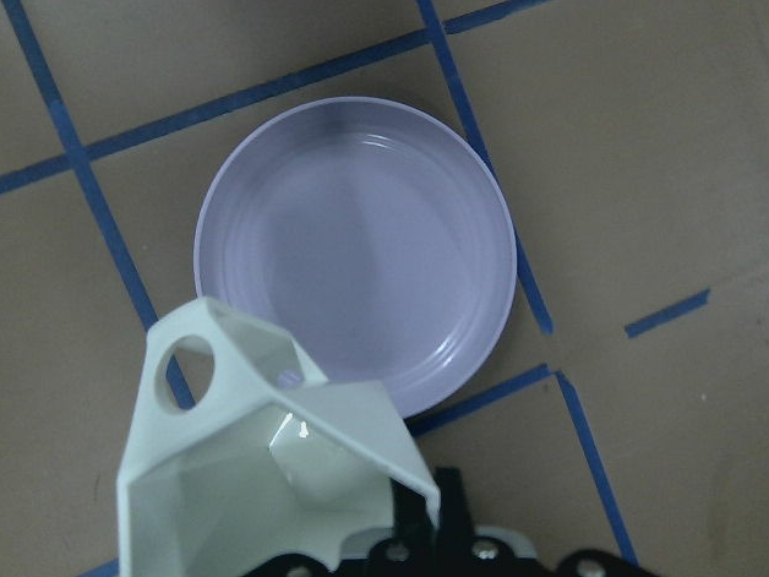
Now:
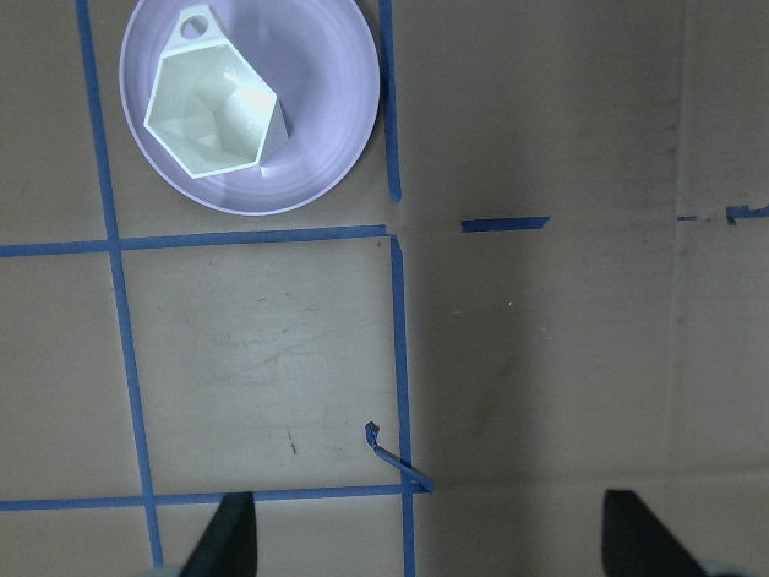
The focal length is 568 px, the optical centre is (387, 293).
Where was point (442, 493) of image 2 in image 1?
out of view
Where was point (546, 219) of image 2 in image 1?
[708, 292]
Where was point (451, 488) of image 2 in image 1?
out of view
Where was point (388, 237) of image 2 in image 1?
[553, 375]
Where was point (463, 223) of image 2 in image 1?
[627, 328]
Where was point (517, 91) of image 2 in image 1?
[634, 169]
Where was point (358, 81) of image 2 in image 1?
[472, 217]
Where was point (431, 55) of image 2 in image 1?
[535, 162]
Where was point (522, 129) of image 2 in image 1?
[652, 207]
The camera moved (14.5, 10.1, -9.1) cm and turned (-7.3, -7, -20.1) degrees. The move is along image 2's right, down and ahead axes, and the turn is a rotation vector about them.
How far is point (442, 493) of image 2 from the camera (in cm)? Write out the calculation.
Match in image 1: out of view, so can't triangulate
Depth by eye ≈ 52.8 cm
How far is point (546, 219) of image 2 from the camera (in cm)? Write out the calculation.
Match in image 1: (708, 292)
Lens distortion: small
Without the rotation = (708, 292) rotated by (7.3, 7, 20.1) degrees = (795, 350)
Shift in x = 795 - 546 = 249 px
Pixels from centre = 795 - 387 = 408 px
Depth = (focal length · move right - pixels from centre · move ahead) / shift = (568 · 14.5 - 408 · (-9.1)) / 249 = (8236 - (-3712.8)) / 249 = 11948.8 / 249 = 48.0 cm
